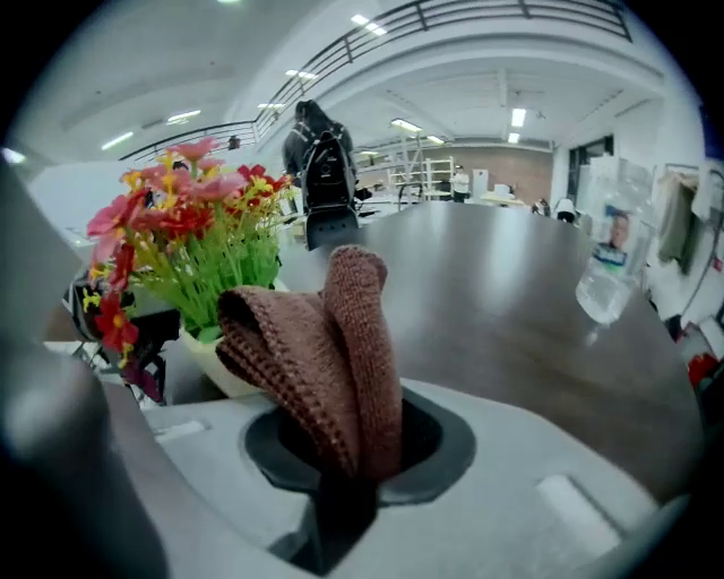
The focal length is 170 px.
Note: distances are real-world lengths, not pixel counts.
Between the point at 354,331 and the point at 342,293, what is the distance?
0.017 m

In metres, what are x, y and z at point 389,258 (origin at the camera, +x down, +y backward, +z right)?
(-0.060, -0.311, 0.048)

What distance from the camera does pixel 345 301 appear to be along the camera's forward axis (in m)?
0.073

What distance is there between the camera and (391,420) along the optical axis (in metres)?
0.066

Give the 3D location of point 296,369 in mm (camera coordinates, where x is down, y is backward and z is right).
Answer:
(34, -67, -29)

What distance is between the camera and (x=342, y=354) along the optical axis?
7.5 centimetres

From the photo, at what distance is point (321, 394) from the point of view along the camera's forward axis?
66 mm

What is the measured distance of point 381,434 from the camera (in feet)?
0.212

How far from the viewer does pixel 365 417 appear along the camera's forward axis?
0.219ft

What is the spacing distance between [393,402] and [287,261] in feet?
1.301

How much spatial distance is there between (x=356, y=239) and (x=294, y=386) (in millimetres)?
420

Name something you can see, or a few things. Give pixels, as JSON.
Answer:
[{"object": "cloth", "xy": [329, 351]}]

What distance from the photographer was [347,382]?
2.85 inches

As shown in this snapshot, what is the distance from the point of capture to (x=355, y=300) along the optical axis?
7.2cm
